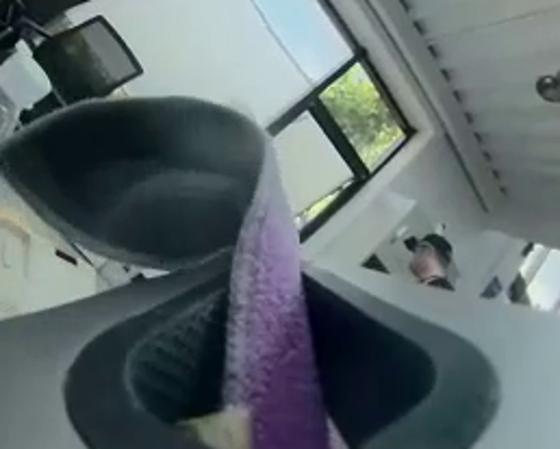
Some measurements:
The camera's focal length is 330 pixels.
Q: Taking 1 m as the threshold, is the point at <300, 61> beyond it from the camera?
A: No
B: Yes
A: B
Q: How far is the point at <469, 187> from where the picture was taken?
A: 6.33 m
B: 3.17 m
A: B
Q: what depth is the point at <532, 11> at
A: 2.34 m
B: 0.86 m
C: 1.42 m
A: C
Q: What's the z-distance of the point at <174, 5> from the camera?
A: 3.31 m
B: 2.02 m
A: B
